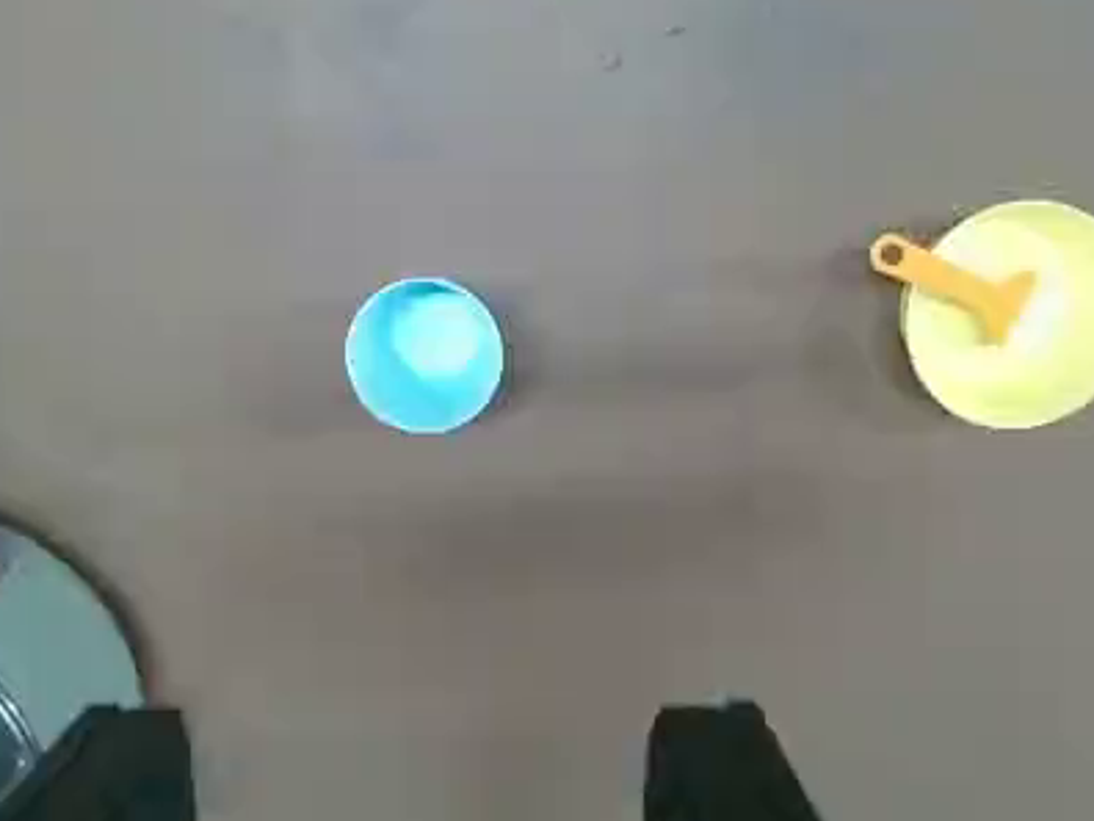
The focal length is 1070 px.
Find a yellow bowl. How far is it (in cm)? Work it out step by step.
Location: (1062, 352)
Opposite edges: (1019, 203), (1019, 427)
Apparent size = 427 - 203 = 224 px
Physical size ≈ 11.8 cm
Distance = focal length × physical size / apparent size = 1070 × 11.8 / 224 = 56.4 cm
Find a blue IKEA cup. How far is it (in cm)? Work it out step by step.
Location: (424, 355)
Opposite edges: (346, 355), (504, 355)
Apparent size = 504 - 346 = 158 px
Physical size ≈ 8.2 cm
Distance = focal length × physical size / apparent size = 1070 × 8.2 / 158 = 55.5 cm
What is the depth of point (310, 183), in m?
0.587
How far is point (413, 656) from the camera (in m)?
0.647
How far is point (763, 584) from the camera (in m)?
0.632
